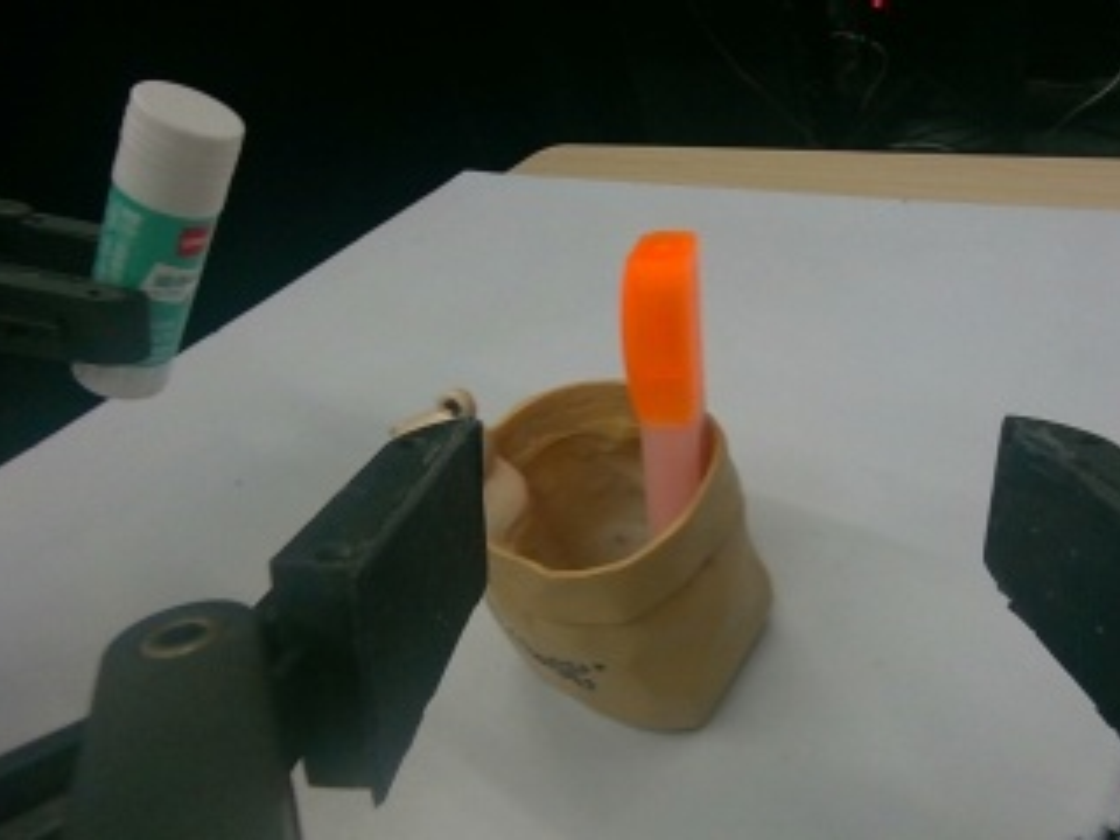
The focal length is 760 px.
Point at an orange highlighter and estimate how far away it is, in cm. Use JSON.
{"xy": [666, 351], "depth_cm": 17.0}
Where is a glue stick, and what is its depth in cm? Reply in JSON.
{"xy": [152, 225], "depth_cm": 20.2}
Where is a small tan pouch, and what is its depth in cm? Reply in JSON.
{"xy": [628, 607], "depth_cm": 17.6}
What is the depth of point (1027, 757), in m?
0.186
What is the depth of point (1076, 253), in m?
0.336
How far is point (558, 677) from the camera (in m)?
0.210
